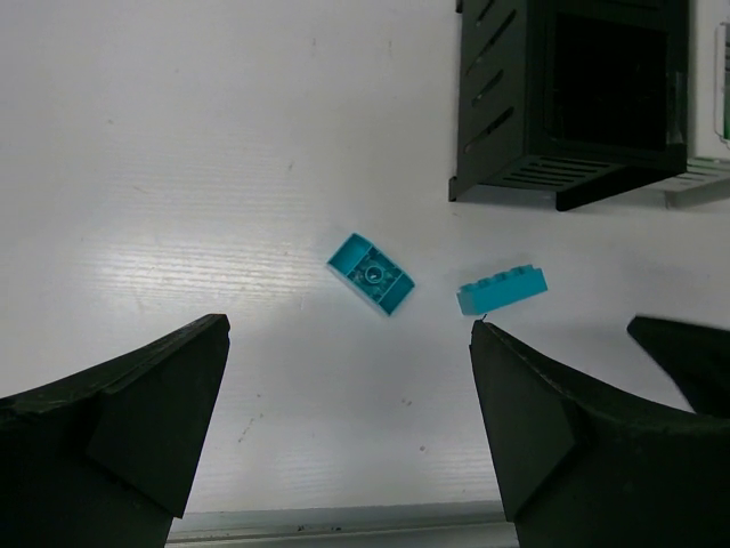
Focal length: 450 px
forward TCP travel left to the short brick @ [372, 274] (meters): 0.13
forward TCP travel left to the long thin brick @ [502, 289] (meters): 0.13
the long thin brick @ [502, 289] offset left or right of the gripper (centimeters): right: 11
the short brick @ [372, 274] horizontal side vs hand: right
